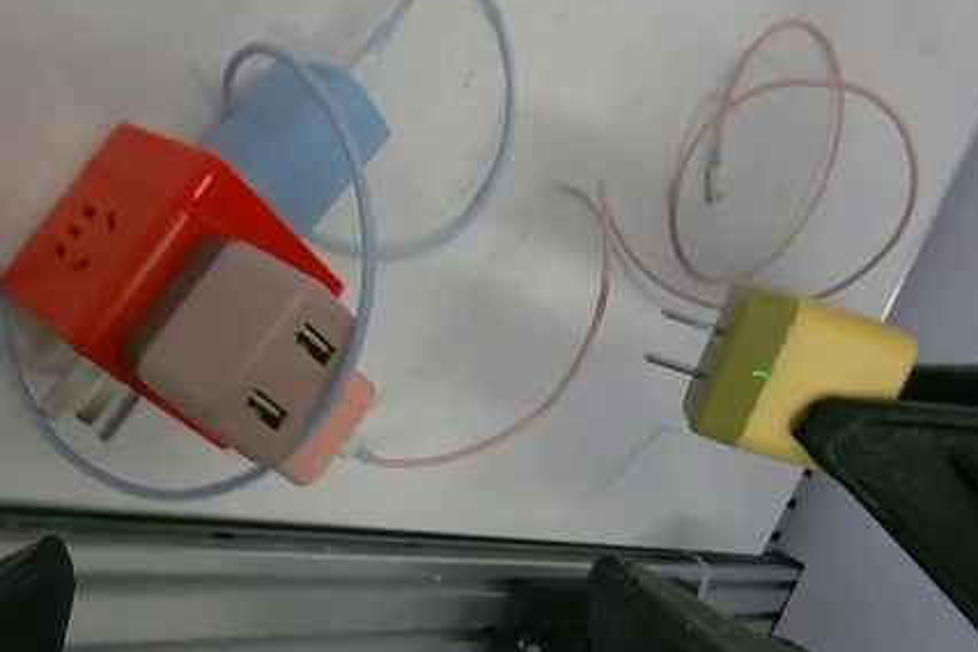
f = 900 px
Q1. how far to the yellow plug located at (784, 352) from the fingertips
Round it.
A1. The yellow plug located at (784, 352) lies roughly 6 inches from the fingertips.

Q2. how far to the blue charger located at (278, 138) from the fingertips
Round it.
A2. The blue charger located at (278, 138) lies roughly 5 inches from the fingertips.

